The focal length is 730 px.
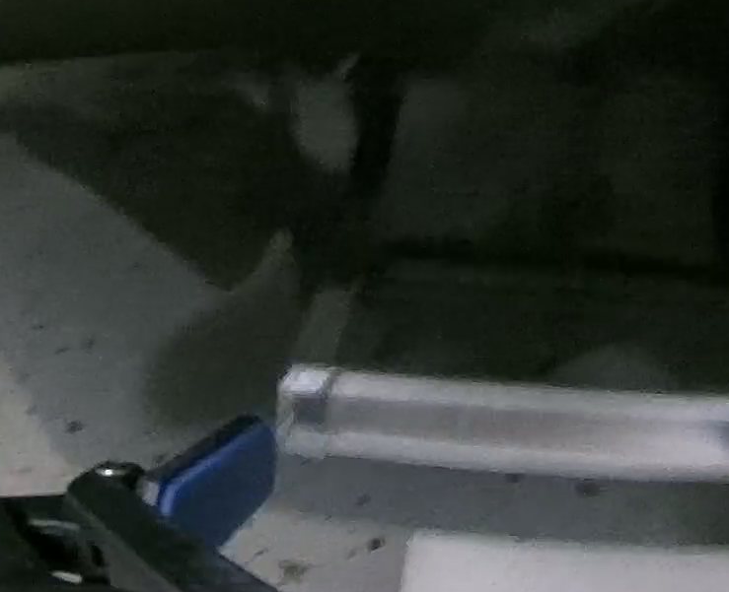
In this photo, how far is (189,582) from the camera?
7.0 centimetres

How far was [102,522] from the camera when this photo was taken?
0.082m

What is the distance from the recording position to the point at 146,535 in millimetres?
81

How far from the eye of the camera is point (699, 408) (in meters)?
0.127

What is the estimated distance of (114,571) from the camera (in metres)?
0.081
